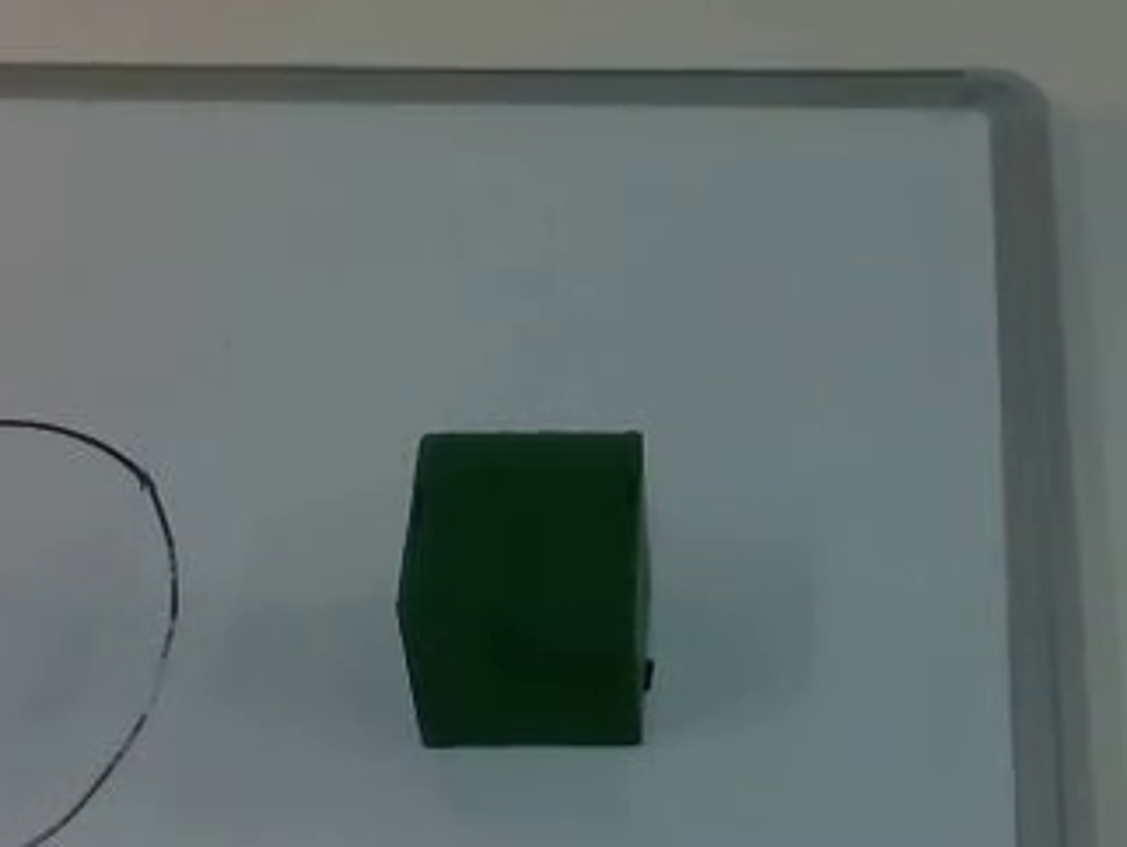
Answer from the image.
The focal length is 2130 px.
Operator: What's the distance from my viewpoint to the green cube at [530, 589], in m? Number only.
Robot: 0.438
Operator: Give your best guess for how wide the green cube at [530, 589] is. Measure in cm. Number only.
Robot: 5.1
